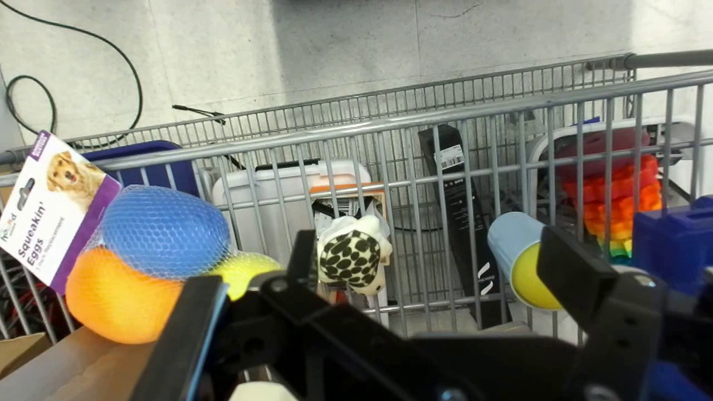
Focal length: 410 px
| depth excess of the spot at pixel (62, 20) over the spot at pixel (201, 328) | 86.3 centimetres |
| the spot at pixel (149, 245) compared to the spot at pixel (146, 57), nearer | The spot at pixel (149, 245) |
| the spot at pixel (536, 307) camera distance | 25.2 centimetres |
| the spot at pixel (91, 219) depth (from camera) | 29.8 centimetres |
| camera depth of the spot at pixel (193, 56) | 96.7 centimetres |
